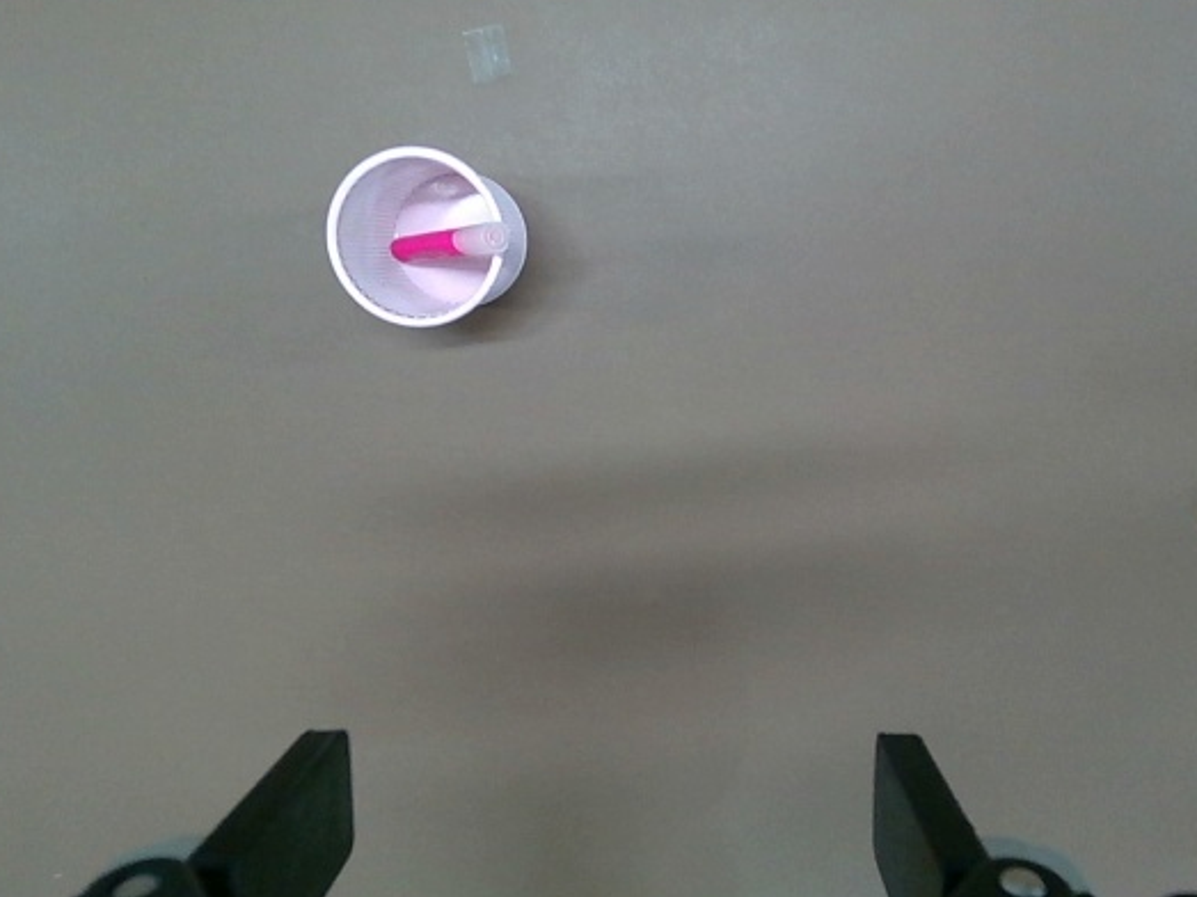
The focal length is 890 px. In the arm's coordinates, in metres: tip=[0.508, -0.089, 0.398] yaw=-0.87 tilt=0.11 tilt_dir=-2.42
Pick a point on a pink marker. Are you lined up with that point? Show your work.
Pink marker: pixel (486, 239)
Going straight down, the gripper lands at: (654, 386)
Offset right in the picture: about -0.080 m
Offset up in the picture: about 0.093 m
Picture right, in the arm's axes = (cos(yaw), sin(yaw)) = (cos(-0.87), sin(-0.87)) = (0.645, -0.764)
Picture up, in the arm's axes = (-sin(yaw), cos(yaw)) = (0.764, 0.645)
Move = offset right * picture right + offset up * picture up = -0.080 * (0.645, -0.764) + 0.093 * (0.764, 0.645) = (0.019, 0.121) m
New position = tip + move = (0.508, -0.089) + (0.019, 0.121) = (0.527, 0.032) m
Distance to move = sqrt(0.019^2 + 0.121^2) = 0.122 m
Lined up (within 0.02 m)? 0.122 >= 0.02, so no
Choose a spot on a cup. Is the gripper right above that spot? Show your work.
Cup: pixel (408, 188)
Going straight down, the gripper lands at: (654, 386)
Offset right in the picture: about -0.140 m
Offset up in the picture: about 0.123 m
Picture right, in the arm's axes = (cos(yaw), sin(yaw)) = (cos(-0.87), sin(-0.87)) = (0.645, -0.764)
Picture up, in the arm's axes = (-sin(yaw), cos(yaw)) = (0.764, 0.645)
Move = offset right * picture right + offset up * picture up = -0.140 * (0.645, -0.764) + 0.123 * (0.764, 0.645) = (0.004, 0.186) m
New position = tip + move = (0.508, -0.089) + (0.004, 0.186) = (0.512, 0.097) m
Distance to move = sqrt(0.004^2 + 0.186^2) = 0.186 m
Lined up (within 0.02 m)? 0.186 >= 0.02, so no
